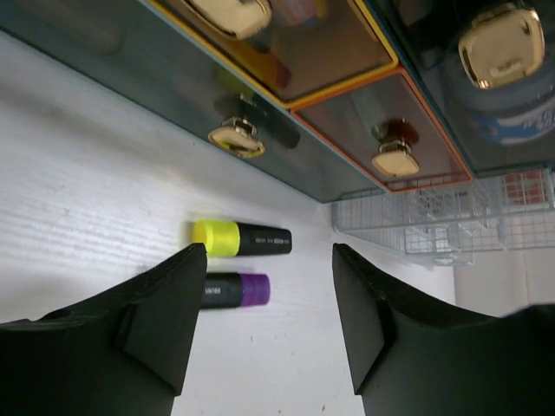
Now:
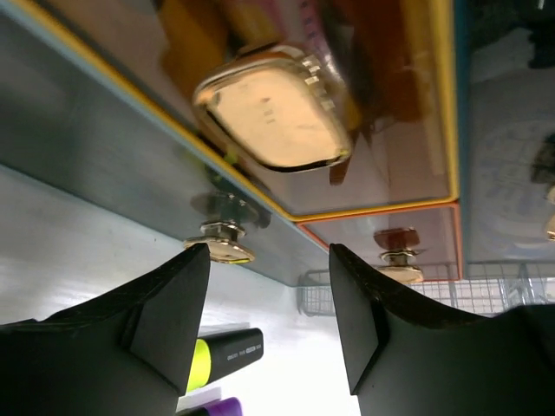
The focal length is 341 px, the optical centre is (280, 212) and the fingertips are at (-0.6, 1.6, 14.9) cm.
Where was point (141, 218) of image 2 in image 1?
[181, 122]
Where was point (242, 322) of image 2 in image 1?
[273, 222]
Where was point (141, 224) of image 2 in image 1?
[182, 127]
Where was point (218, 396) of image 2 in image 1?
[251, 267]
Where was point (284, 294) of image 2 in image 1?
[318, 210]
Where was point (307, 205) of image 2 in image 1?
[292, 89]
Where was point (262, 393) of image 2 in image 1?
[293, 282]
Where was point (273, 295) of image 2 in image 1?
[306, 209]
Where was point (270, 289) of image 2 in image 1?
[303, 202]
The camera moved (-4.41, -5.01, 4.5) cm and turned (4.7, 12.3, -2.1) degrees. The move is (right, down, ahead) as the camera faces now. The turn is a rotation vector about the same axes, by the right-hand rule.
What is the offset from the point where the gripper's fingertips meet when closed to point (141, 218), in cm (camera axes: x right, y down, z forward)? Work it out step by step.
Match in image 1: (181, 122)
Lens distortion: small
Without the rotation = (181, 122) rotated by (-4.7, -12.3, 2.1) degrees = (101, 140)
Shift in y = 140 - 218 = -78 px
Pixels from centre = 140 - 212 = -72 px
Depth = (focal length * move down - pixels from centre * move ahead) / shift = (341 * (-5.01) - (-72) * 4.5) / (-78) = (-1708.41 - (-324)) / (-78) = -1384.41 / (-78) = 17.7 cm
Right of the camera = (x - centre x) * depth / focal length = (141 - 280) * 17.7 / 341 = -7.2 cm
Down from the camera = (y - centre y) * depth / focal length = (218 - 212) * 17.7 / 341 = 0.3 cm
Offset = (right, down, depth) - fingertips = (-7.2, 0.3, 17.7) - (-0.6, 1.6, 14.9) = (-6.6, -1.3, 2.8) cm
Between the fingers? no
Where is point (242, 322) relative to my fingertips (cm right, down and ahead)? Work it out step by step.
Match in image 1: (273, 222)
Lens distortion: small
Without the rotation = (273, 222) rotated by (-4.7, -12.3, 2.1) degrees = (197, 249)
Shift in y = 249 - 322 = -73 px
Pixels from centre = 249 - 212 = 37 px
Depth = (focal length * move down - pixels from centre * move ahead) / shift = (341 * (-5.01) - 37 * 4.5) / (-73) = (-1708.41 - 166.5) / (-73) = -1874.91 / (-73) = 25.7 cm
Right of the camera = (x - centre x) * depth / focal length = (242 - 280) * 25.7 / 341 = -2.9 cm
Down from the camera = (y - centre y) * depth / focal length = (322 - 212) * 25.7 / 341 = 8.3 cm
Offset = (right, down, depth) - fingertips = (-2.9, 8.3, 25.7) - (-0.6, 1.6, 14.9) = (-2.3, 6.7, 10.8) cm
Between the fingers? no
